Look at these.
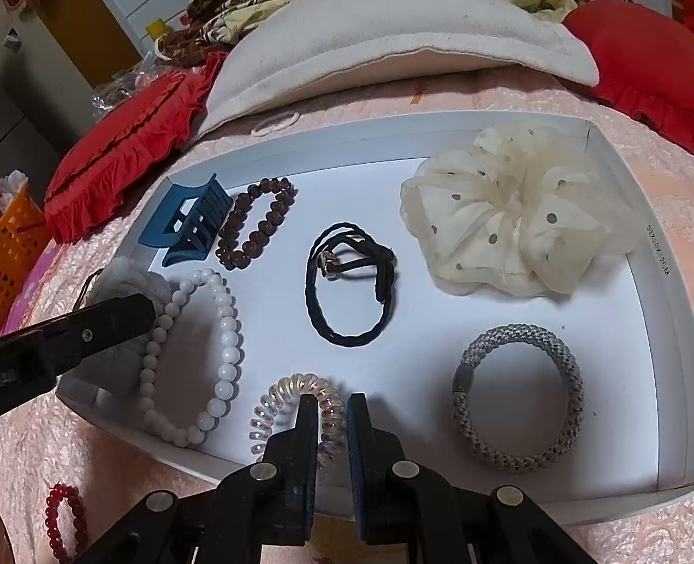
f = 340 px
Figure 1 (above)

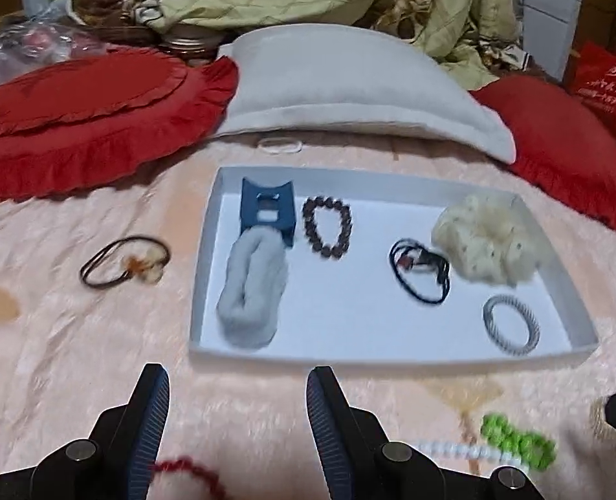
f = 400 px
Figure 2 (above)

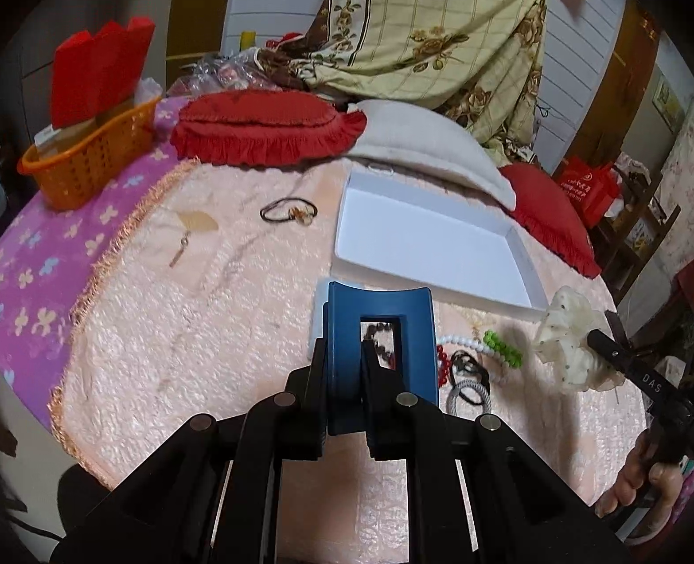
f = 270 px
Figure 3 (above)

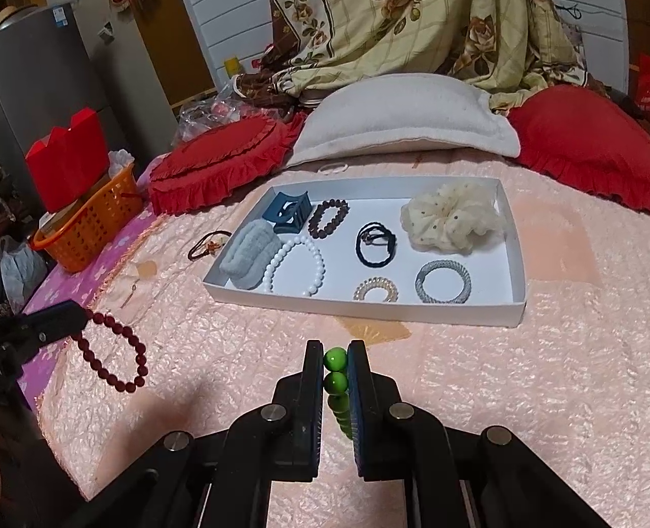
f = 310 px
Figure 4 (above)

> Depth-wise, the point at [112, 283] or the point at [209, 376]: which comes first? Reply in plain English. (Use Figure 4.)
The point at [209, 376], I think.
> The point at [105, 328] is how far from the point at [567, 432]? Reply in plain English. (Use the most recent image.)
About 0.565 m.
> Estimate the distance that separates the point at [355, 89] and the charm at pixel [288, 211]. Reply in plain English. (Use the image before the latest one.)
approx 0.673 m
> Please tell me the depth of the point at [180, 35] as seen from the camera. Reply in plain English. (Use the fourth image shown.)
Around 1.065 m.
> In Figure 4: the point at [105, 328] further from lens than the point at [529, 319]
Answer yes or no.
Yes.
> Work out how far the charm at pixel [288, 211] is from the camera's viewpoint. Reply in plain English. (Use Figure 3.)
Close to 0.359 m.
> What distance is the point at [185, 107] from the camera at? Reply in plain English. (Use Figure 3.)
Around 0.408 m.
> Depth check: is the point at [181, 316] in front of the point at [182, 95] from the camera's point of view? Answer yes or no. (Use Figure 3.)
Yes.
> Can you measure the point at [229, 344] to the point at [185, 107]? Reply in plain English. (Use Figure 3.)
approx 0.508 m
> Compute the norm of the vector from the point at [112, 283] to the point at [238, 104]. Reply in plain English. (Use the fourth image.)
The distance is about 0.763 m.
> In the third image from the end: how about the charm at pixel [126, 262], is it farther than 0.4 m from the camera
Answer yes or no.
No.
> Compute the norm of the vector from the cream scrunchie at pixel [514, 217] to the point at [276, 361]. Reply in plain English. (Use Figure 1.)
About 0.126 m.
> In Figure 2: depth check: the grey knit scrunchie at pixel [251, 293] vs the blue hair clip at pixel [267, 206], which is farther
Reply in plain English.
That would be the blue hair clip.
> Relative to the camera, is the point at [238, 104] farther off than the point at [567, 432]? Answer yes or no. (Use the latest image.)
Yes.
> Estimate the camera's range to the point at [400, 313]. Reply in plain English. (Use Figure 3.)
Somewhere near 0.120 m.
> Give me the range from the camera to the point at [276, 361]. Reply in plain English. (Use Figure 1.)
0.157 m or so.
